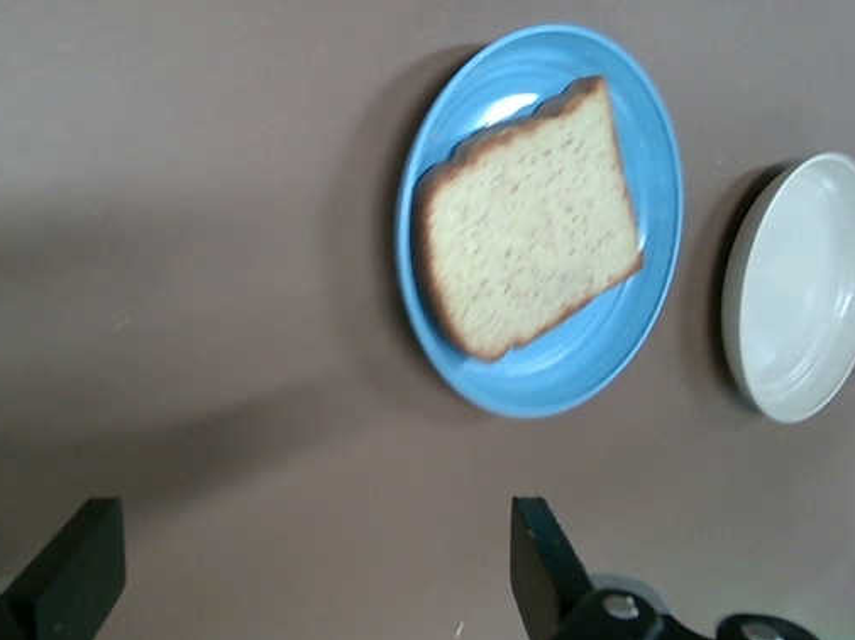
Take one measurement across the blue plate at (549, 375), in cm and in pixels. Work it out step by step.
Physical span ≈ 19.7 cm
Edge pixels: (540, 27), (540, 415)
Span in the image = 415 - 27 = 388 px
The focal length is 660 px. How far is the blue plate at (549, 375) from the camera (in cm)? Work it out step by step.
Depth = focal length * physical span / span in the image = 660 * 19.7 / 388 = 33.5 cm
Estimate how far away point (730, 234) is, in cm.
46.4
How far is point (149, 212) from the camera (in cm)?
25.6
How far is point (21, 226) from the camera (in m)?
0.23
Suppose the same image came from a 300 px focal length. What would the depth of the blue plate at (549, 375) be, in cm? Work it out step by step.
Depth = focal length * physical span / span in the image = 300 * 19.7 / 388 = 15.2 cm
